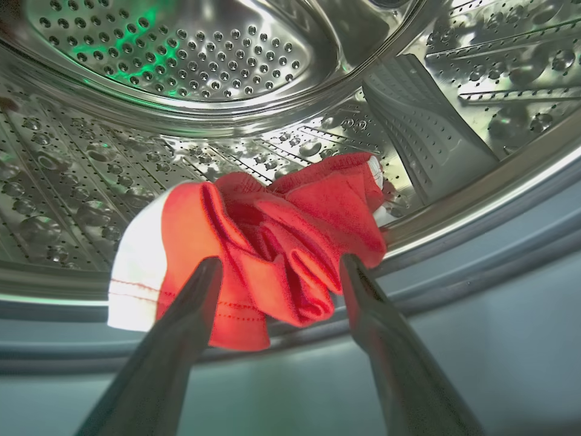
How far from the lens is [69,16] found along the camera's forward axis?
0.30m

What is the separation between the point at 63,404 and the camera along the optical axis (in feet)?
0.45

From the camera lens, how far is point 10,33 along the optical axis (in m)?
0.30

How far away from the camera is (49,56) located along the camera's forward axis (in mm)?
321

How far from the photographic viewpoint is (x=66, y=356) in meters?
0.15

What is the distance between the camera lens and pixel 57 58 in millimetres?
320

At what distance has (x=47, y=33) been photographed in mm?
307

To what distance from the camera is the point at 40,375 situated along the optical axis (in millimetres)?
140
